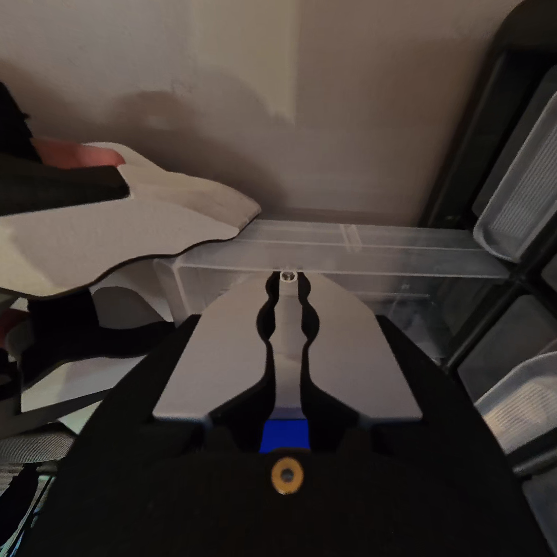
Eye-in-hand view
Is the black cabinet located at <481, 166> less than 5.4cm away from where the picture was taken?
no
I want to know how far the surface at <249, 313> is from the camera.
The depth is 9.5cm.
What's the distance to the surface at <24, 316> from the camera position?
Somewhere near 12.1cm.
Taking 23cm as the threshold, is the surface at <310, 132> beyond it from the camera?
no
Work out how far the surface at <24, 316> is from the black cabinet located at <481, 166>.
20.6cm
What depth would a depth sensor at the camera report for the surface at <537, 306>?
It's 8.6cm away.
